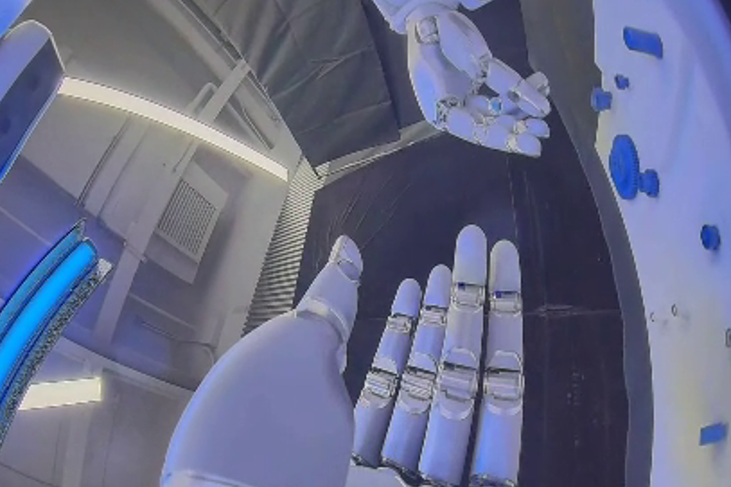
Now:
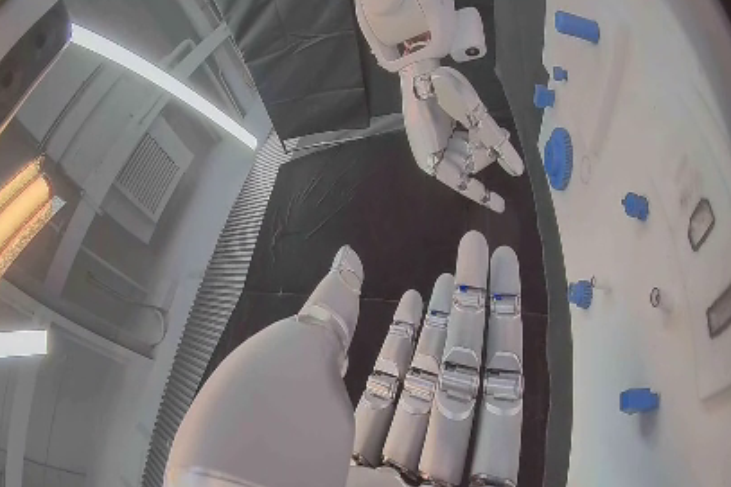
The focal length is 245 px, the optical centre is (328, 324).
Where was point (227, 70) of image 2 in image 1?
[250, 107]
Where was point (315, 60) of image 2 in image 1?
[337, 82]
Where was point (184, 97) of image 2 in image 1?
[211, 139]
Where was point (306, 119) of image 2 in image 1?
[335, 142]
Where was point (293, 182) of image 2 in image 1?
[330, 207]
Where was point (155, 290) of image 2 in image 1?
[202, 327]
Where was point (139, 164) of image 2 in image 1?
[176, 209]
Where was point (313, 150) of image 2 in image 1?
[346, 171]
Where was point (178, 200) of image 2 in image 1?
[218, 239]
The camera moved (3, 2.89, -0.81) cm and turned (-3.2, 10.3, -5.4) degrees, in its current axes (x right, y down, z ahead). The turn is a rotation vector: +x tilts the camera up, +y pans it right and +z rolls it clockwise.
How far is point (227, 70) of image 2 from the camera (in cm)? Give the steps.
Match in image 1: (250, 107)
Lens distortion: too large to triangulate
Estimated depth ≈ 172.8 cm
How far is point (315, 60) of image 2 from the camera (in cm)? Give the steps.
Match in image 1: (337, 82)
Lens distortion: small
Corrected for the turn = (337, 82) rotated by (3.2, -10.3, 5.4) degrees = (317, 53)
Parallax in y = 53 - 60 = -7 px, too small to triangulate
Estimated depth ≈ 89.7 cm
